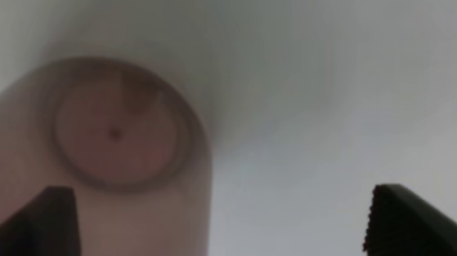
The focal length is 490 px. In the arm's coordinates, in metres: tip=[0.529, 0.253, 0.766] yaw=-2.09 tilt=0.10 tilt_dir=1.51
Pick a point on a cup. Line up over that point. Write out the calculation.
Cup: pixel (118, 133)
Going straight down, the gripper lands at: (228, 130)
Gap right in the image ≈ -0.034 m
Gap up in the image ≈ 0.000 m
Image right, in the arm's axes = (cos(yaw), sin(yaw)) = (cos(-2.09), sin(-2.09)) = (-0.496, -0.868)
Image up, in the arm's axes = (-sin(yaw), cos(yaw)) = (0.868, -0.496)
Move = gap right · image right + gap up · image up = -0.034 · (-0.496, -0.868) + 0.000 · (0.868, -0.496) = (0.017, 0.030) m
Target = tip + move = (0.529, 0.253) + (0.017, 0.030) = (0.546, 0.283) m
Length of the move = √(0.017² + 0.030²) = 0.034 m
Lined up before the move (within 0.02 m)? 0.034 ≥ 0.02, so no
